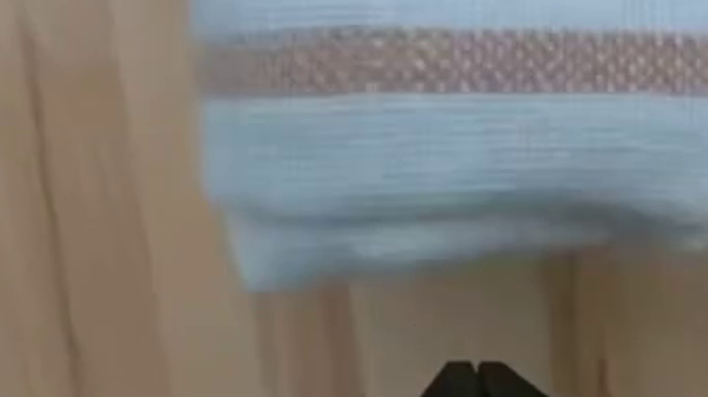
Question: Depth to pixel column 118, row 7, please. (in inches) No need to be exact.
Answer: 6

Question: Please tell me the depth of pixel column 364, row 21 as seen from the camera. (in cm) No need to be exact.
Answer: 9

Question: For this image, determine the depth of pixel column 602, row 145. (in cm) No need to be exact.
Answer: 9

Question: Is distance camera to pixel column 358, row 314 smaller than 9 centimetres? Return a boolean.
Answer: False

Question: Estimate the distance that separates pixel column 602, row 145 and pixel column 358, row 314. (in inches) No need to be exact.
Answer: 2

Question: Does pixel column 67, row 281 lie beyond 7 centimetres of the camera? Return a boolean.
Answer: True

